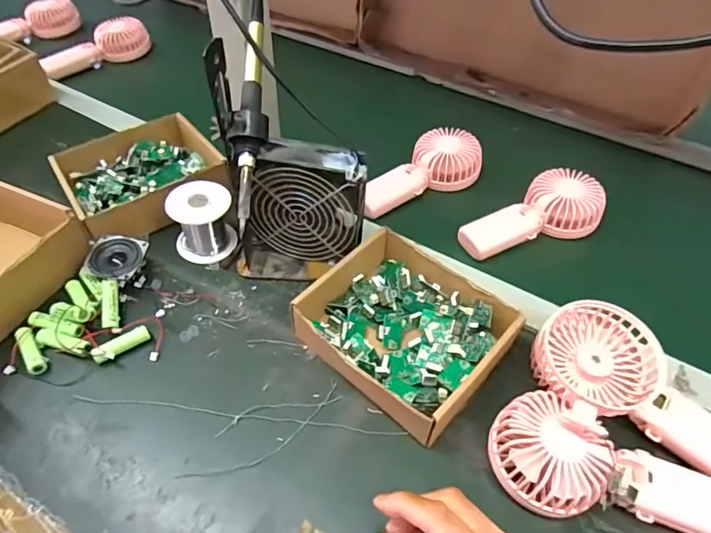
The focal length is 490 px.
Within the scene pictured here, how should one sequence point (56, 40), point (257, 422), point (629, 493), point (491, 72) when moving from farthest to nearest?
point (56, 40)
point (491, 72)
point (257, 422)
point (629, 493)

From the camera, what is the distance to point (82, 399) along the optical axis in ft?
1.398

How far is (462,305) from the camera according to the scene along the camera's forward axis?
0.473 metres

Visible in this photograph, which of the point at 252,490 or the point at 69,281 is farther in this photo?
the point at 69,281

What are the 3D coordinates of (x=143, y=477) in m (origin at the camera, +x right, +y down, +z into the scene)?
(-0.166, 0.165, 0.385)

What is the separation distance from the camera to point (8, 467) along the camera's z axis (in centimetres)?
38.6

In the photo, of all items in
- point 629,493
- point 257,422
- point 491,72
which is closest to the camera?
point 629,493

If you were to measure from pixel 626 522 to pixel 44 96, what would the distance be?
2.829ft

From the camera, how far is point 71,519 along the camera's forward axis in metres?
0.363

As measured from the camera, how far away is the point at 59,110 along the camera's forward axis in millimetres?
705

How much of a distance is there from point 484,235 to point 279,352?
0.258m

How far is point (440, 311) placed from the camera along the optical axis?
0.463m

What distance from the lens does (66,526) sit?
1.180 ft

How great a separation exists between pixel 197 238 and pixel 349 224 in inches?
6.57

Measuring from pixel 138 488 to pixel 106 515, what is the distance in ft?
0.086

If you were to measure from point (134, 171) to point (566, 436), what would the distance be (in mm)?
530

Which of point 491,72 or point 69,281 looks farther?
point 491,72

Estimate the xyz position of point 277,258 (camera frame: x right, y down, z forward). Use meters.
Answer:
(-0.085, -0.009, 0.535)

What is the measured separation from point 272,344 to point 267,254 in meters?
0.111

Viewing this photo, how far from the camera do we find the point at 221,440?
0.404 metres

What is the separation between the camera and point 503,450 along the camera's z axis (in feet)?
1.231

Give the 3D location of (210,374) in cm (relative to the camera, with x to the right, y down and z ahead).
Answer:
(-13.1, 9.8, 44.4)

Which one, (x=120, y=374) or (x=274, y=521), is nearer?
(x=274, y=521)
